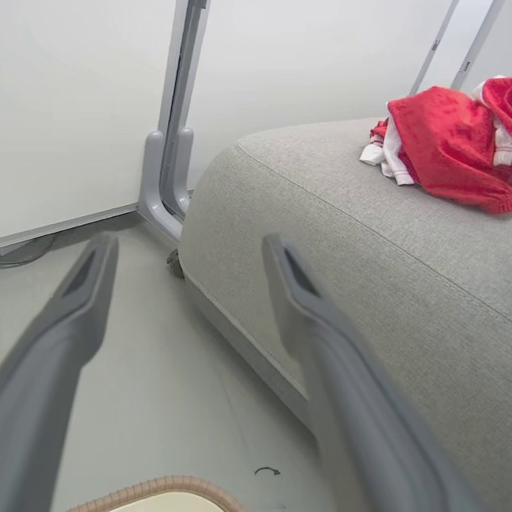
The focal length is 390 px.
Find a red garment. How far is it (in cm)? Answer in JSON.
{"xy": [469, 173], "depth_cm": 38.8}
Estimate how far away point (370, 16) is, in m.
1.006
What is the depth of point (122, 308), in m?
0.674
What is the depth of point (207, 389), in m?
0.572
